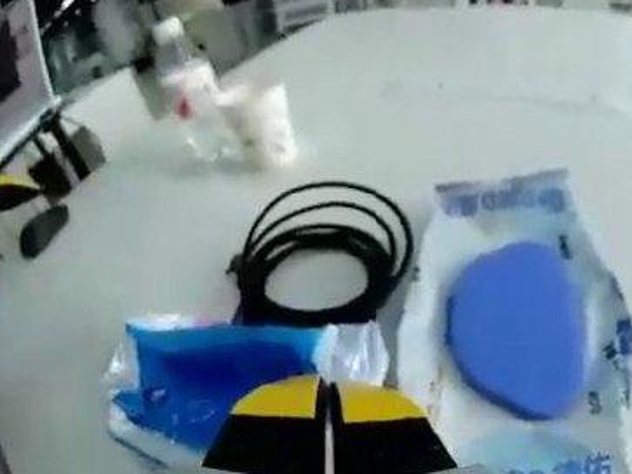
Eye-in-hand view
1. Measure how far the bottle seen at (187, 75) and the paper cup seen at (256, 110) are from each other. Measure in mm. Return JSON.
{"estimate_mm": 103}
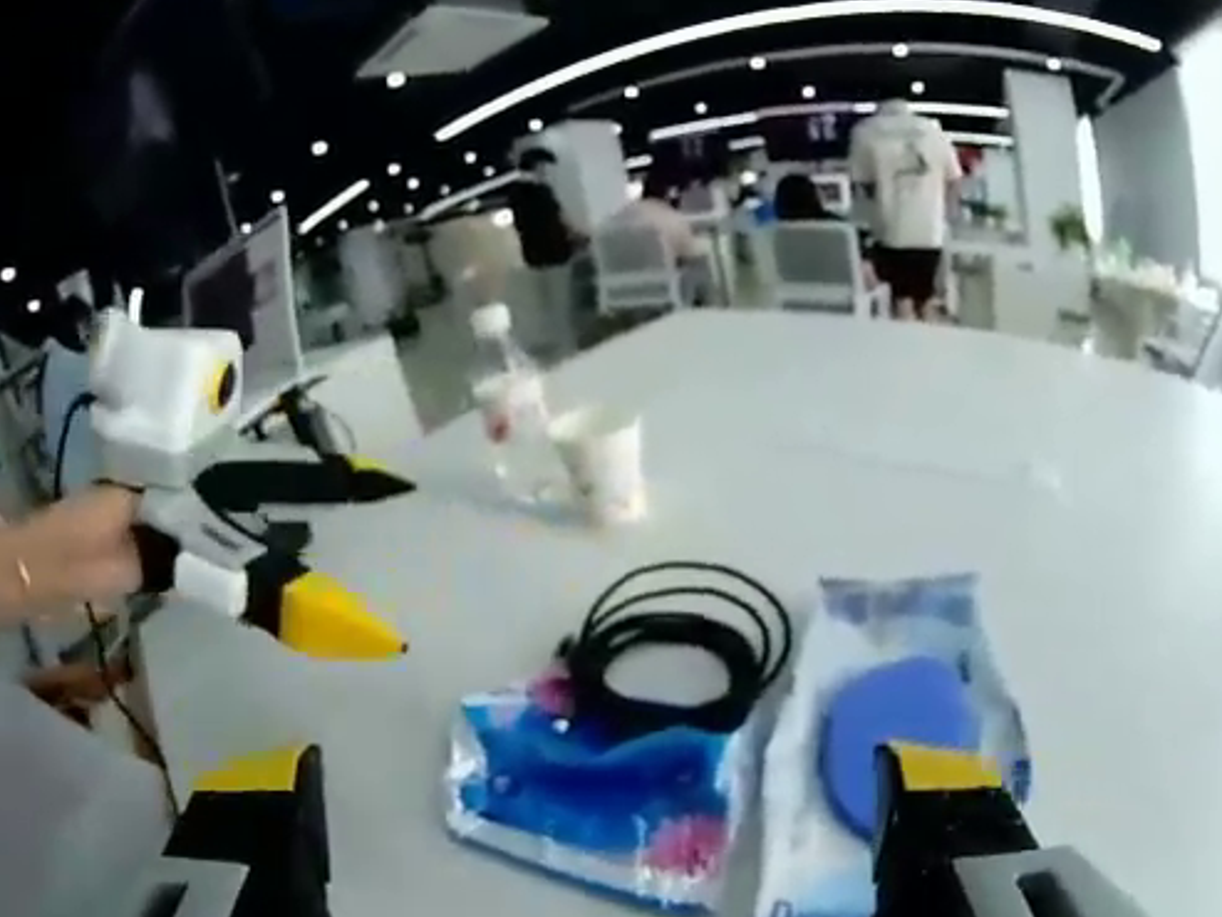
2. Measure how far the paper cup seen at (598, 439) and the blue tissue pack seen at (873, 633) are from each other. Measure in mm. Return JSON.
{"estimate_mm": 224}
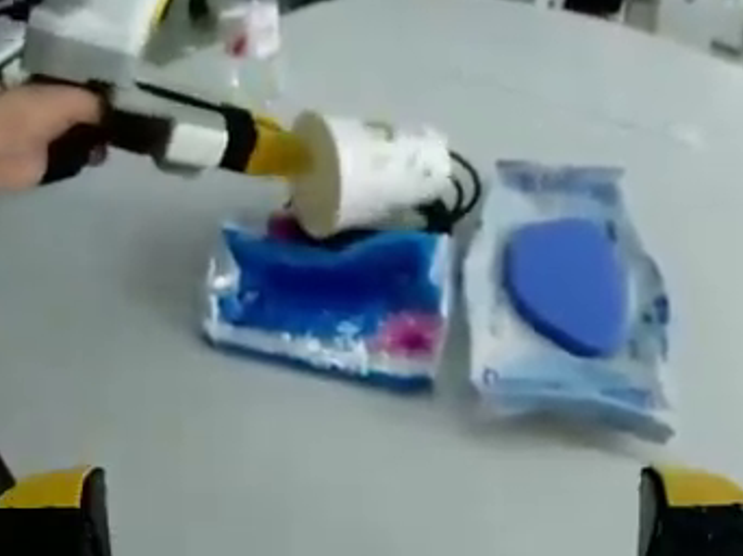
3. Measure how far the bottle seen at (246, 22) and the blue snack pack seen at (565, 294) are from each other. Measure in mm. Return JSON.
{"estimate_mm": 377}
